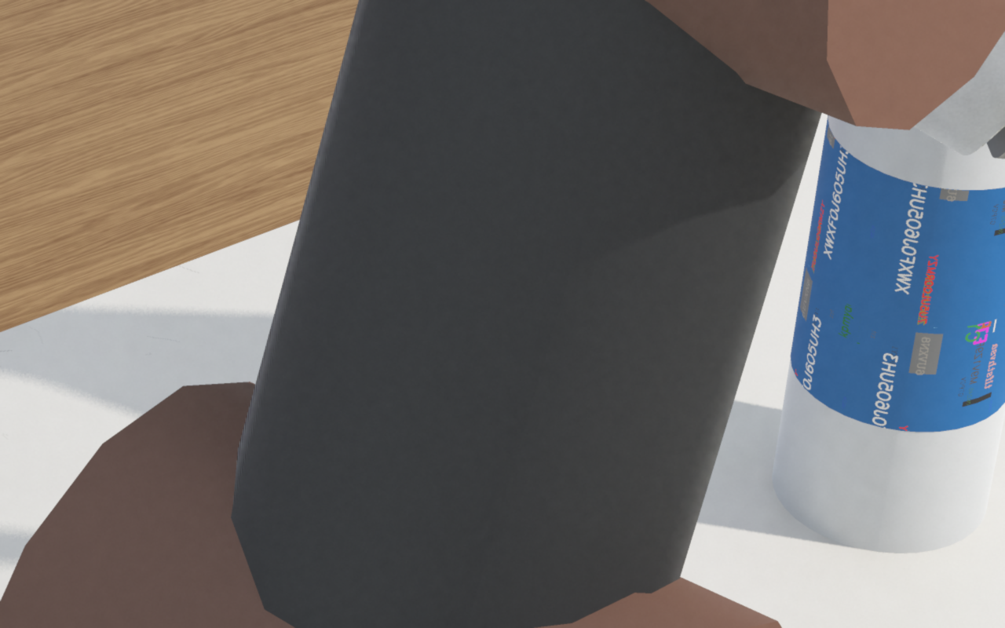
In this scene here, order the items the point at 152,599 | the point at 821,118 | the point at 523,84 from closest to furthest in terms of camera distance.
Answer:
the point at 523,84 < the point at 152,599 < the point at 821,118

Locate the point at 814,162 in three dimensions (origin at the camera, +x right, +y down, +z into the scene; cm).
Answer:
(9.9, -4.8, 120.5)

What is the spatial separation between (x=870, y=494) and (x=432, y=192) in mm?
462

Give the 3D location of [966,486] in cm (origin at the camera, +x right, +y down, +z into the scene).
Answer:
(12.5, 4.7, 102.7)

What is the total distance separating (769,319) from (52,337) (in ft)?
0.692

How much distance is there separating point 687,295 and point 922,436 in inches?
17.18

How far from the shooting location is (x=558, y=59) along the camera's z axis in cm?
56.6

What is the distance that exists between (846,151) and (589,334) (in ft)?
1.351

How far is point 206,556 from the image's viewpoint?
608 millimetres

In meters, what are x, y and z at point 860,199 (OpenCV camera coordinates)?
(0.092, -0.029, 0.981)

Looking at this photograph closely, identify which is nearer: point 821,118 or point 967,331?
point 967,331

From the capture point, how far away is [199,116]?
269.2cm

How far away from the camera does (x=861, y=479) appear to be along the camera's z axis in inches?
40.13

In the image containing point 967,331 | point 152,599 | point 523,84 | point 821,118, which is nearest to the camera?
point 523,84

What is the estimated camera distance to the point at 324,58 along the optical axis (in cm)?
277.9

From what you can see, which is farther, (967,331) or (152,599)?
(967,331)

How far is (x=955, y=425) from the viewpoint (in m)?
1.011

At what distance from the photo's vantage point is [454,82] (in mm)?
573

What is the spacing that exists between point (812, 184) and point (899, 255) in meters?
0.214

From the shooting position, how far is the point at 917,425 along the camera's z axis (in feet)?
3.306

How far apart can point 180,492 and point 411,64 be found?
0.283 ft

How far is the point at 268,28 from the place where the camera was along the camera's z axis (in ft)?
9.217

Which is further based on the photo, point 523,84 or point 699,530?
point 699,530
